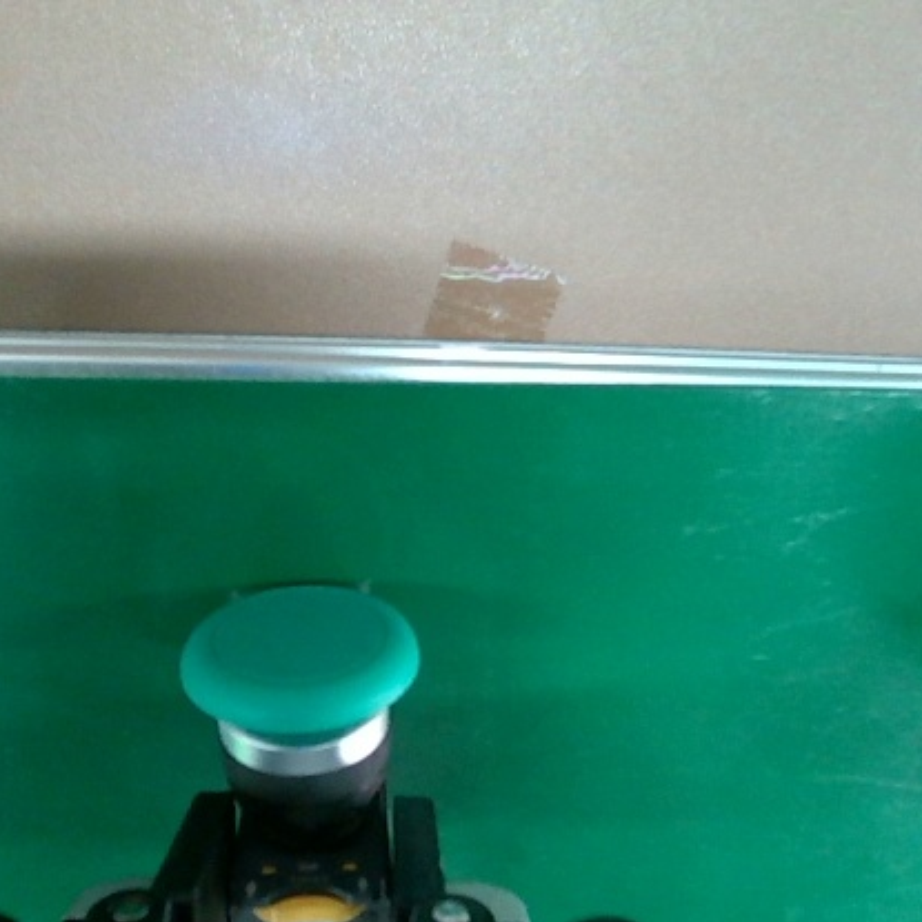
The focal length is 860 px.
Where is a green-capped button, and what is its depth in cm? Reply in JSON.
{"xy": [292, 665], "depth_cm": 13.1}
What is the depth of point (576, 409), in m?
0.15
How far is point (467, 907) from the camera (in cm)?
11.8
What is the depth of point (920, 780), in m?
0.19
